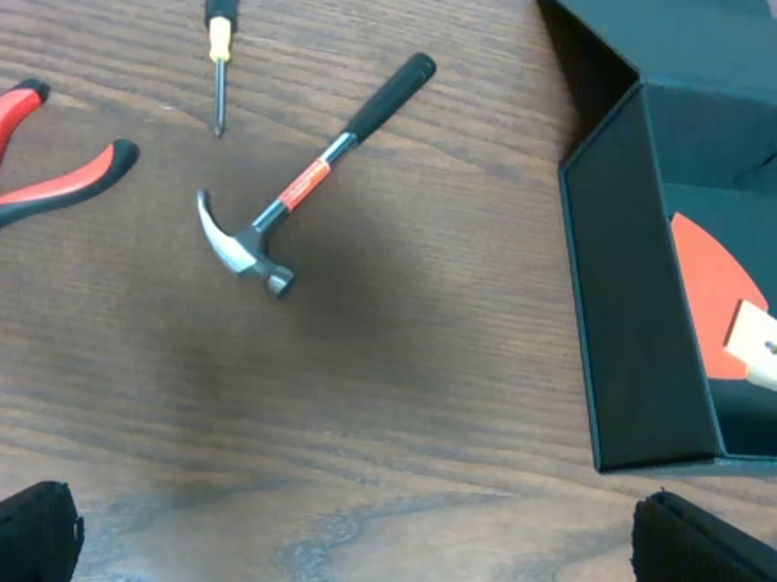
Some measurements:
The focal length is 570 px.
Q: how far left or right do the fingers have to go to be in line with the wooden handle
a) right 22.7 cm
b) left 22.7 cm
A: a
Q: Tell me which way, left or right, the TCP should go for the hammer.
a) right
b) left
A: b
